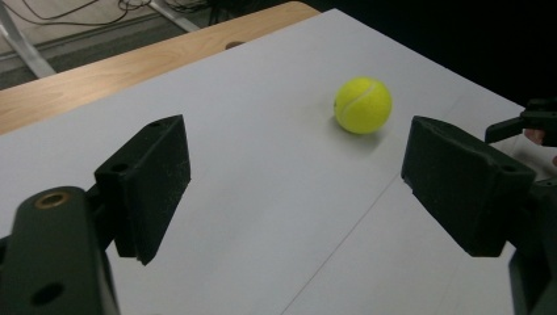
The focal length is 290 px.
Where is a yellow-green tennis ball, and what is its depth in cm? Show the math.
Location: (363, 100)
Endpoints: (334, 105), (390, 105)
Size in the image = 390 - 334 = 56 px
Actual size ≈ 6.3 cm
Depth = focal length × actual size / size in the image = 290 × 6.3 / 56 = 32.6 cm
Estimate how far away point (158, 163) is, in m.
0.082
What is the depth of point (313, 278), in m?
0.235
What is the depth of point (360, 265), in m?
0.250
